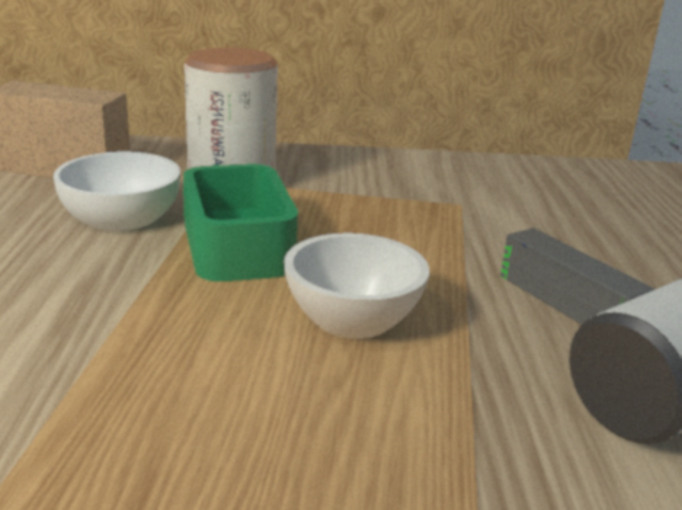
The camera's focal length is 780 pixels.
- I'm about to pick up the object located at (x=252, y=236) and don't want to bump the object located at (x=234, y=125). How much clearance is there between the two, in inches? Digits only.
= 1
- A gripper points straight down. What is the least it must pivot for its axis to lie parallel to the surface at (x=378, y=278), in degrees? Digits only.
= 32
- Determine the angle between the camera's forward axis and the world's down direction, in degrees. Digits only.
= 64
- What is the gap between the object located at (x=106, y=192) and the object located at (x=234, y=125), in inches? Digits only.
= 1
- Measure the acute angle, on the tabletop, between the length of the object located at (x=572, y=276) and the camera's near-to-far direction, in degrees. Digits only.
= 35
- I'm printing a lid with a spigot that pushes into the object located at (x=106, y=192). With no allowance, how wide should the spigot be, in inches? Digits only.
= 3
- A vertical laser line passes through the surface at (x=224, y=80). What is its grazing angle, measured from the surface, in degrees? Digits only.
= 0
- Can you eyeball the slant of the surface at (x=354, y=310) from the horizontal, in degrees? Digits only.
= 76
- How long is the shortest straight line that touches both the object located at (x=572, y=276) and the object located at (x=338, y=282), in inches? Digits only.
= 3
